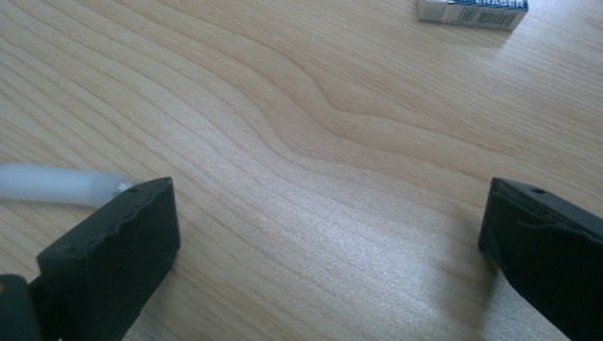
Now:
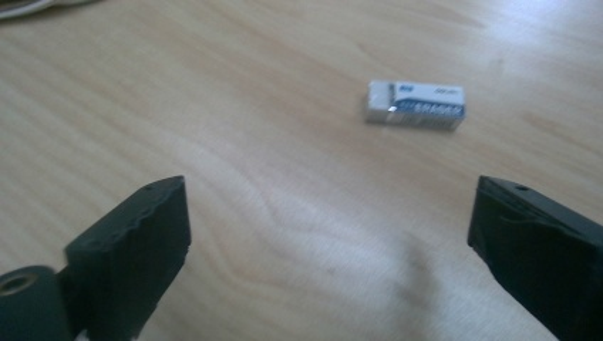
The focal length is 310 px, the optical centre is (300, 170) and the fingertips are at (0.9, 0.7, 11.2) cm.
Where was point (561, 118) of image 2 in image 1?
out of view
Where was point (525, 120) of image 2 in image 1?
[589, 23]
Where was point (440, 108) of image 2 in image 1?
[502, 0]
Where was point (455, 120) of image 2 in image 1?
[516, 15]
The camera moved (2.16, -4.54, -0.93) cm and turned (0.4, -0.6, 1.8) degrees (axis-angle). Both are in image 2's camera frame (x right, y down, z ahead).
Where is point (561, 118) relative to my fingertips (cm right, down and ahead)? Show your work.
Match in image 1: out of view, so can't triangulate
Depth ≈ 14.8 cm
Right of the camera = (x - centre x) × depth / focal length = (561 - 300) × 14.8 / 310 = 12.5 cm
Down from the camera = (y - centre y) × depth / focal length = (118 - 170) × 14.8 / 310 = -2.5 cm
Offset = (right, down, depth) - fingertips = (12.5, -2.5, 14.8) - (0.9, 0.7, 11.2) = (11.6, -3.2, 3.6) cm
Between the fingers? no
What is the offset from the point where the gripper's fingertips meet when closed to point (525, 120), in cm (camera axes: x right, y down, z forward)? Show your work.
Match in image 1: (589, 23)
Lens distortion: small
Corrected for the turn = (589, 23) rotated by (-0.4, 0.6, -1.8) degrees = (589, 15)
Parallax in y = 15 - 120 = -105 px
Pixels from centre = 15 - 170 = -155 px
Depth = (focal length × move down - pixels from centre × move ahead) / parallax = (310 × (-4.54) - (-155) × (-0.93)) / (-105) = (-1407.4 - 144.15) / (-105) = -1551.55 / (-105) = 14.8 cm
Right of the camera = (x - centre x) × depth / focal length = (525 - 300) × 14.8 / 310 = 10.7 cm
Down from the camera = (y - centre y) × depth / focal length = (120 - 170) × 14.8 / 310 = -2.4 cm
Offset = (right, down, depth) - fingertips = (10.7, -2.4, 14.8) - (0.9, 0.7, 11.2) = (9.8, -3.1, 3.6) cm
Between the fingers? no
